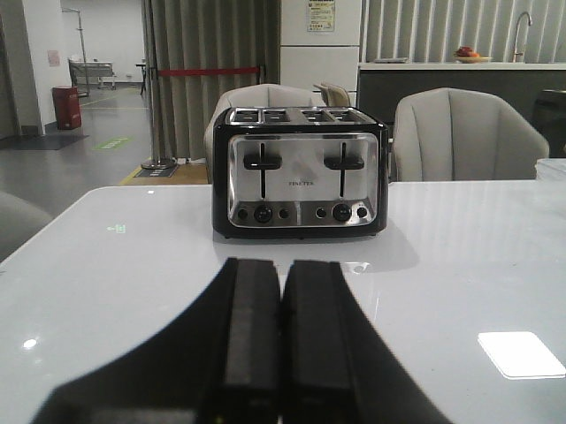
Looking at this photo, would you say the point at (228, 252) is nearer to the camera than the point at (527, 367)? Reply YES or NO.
NO.
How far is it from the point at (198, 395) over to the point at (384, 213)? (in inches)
24.0
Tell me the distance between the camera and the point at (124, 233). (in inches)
27.0
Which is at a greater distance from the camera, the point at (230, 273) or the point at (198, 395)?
point at (230, 273)
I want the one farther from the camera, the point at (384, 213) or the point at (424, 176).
point at (424, 176)
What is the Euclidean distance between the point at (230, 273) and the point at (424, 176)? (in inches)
54.9
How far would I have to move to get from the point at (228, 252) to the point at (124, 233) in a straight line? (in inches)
7.2
